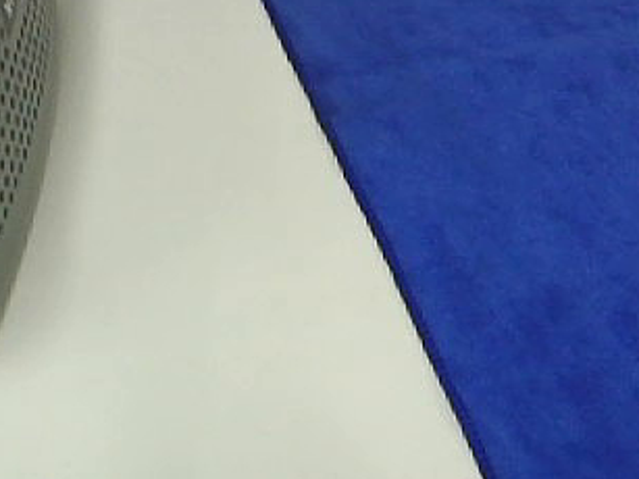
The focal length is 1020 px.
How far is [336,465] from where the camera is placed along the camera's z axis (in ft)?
1.378

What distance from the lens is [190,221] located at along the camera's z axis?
1.700 feet

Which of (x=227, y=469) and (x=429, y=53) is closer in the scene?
(x=227, y=469)

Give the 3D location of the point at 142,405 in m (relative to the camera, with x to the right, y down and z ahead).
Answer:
(-0.077, 0.072, 0.439)

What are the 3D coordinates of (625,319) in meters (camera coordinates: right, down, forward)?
(0.138, 0.037, 0.476)

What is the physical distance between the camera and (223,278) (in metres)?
0.491

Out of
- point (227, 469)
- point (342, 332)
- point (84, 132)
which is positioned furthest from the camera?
point (84, 132)

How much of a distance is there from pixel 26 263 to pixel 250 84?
0.176m

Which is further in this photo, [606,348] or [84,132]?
[84,132]

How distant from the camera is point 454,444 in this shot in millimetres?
429

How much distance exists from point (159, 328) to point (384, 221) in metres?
0.127

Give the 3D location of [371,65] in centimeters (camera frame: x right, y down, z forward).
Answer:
(3.0, -10.1, 60.7)

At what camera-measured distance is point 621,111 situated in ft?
1.898

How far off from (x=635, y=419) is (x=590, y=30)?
0.911ft

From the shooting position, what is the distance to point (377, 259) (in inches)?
19.73

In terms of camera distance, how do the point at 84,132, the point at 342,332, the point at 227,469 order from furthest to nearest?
the point at 84,132, the point at 342,332, the point at 227,469

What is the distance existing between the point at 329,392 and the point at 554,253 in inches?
5.39

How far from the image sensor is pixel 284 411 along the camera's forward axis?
1.439ft

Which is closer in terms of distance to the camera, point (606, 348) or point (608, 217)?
point (606, 348)

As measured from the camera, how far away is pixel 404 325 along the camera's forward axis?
1.550ft

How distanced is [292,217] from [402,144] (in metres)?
0.080

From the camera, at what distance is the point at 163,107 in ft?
1.907

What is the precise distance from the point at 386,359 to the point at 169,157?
0.572 feet
